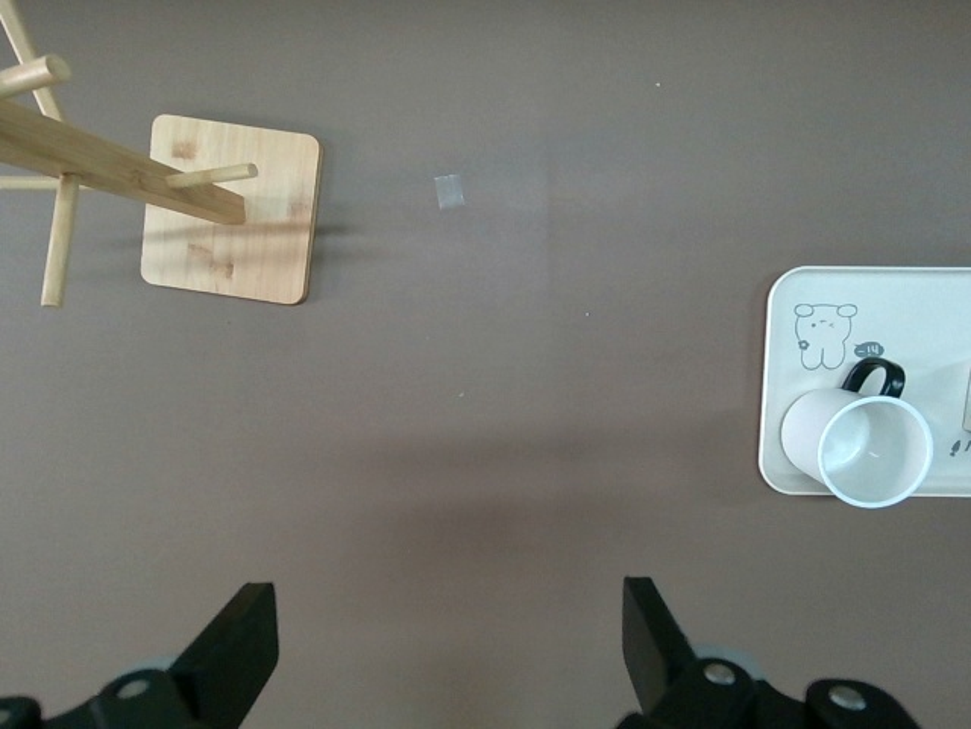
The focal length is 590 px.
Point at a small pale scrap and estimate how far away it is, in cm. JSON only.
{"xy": [449, 183], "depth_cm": 55.6}
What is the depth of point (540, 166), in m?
0.552
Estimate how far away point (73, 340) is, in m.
0.585
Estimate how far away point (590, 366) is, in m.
0.570
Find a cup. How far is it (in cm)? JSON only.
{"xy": [865, 447], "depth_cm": 56.8}
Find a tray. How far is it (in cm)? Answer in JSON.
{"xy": [901, 315], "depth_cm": 55.4}
